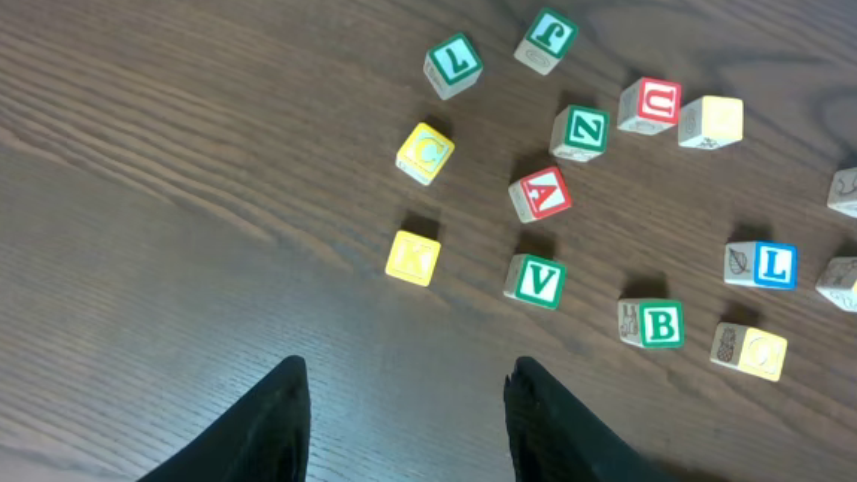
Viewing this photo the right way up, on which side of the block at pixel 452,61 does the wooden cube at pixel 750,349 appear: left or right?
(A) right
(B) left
A
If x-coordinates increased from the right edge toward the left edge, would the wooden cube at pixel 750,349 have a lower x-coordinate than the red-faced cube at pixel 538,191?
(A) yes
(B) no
A
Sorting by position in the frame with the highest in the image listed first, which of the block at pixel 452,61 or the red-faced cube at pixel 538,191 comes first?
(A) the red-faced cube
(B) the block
B
